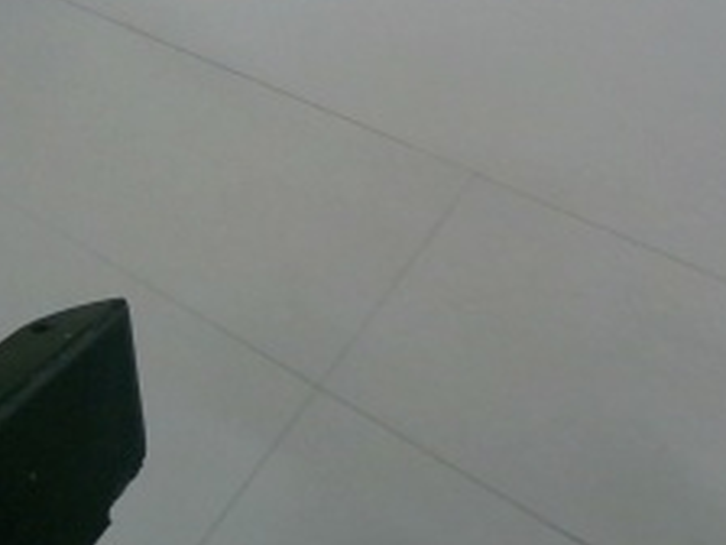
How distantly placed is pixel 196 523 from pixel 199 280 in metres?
0.079

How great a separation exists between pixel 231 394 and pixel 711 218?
162 millimetres

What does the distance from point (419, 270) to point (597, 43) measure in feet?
0.408

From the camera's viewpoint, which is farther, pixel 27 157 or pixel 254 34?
pixel 254 34

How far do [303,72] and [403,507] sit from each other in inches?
6.90

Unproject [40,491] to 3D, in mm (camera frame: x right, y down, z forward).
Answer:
(-32, 22, 72)

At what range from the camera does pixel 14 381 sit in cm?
7.2

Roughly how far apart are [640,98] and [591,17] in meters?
0.048

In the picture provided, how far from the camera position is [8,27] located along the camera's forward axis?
0.325 metres

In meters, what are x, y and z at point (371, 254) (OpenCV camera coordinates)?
(0.003, -0.006, 0.233)

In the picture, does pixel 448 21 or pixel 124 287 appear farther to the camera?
pixel 448 21

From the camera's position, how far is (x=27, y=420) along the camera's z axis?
0.069 m

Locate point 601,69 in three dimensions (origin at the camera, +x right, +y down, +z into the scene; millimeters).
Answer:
(91, -77, 264)

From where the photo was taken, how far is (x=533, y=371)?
203 millimetres

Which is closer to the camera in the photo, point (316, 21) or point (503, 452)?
point (503, 452)

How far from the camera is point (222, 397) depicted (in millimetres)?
213

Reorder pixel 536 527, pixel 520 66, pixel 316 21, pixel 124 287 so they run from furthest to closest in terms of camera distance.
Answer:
pixel 316 21 > pixel 520 66 > pixel 124 287 > pixel 536 527

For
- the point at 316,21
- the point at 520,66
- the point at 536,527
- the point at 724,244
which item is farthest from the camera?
the point at 316,21

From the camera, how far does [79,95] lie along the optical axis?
0.294m

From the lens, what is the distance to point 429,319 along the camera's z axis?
0.217 metres

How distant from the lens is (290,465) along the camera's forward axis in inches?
7.83

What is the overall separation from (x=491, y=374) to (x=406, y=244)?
0.054 meters

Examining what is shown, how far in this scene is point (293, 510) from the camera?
192 millimetres
